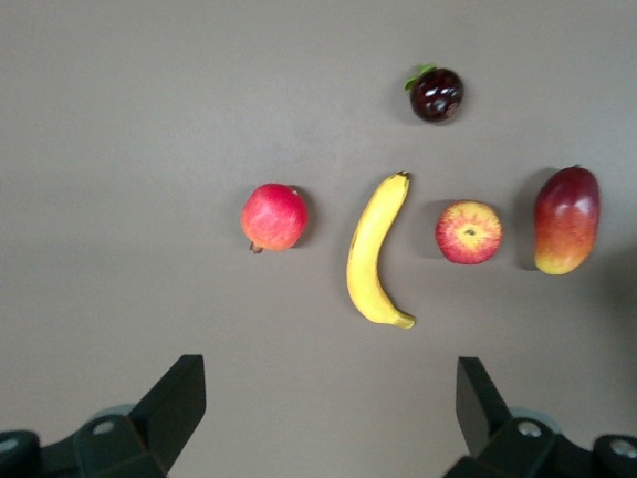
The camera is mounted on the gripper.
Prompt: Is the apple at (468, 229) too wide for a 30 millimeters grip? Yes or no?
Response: Yes.

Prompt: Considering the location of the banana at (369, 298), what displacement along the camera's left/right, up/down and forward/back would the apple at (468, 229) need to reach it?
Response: 104 millimeters to the left, then 84 millimeters down, then 52 millimeters forward.

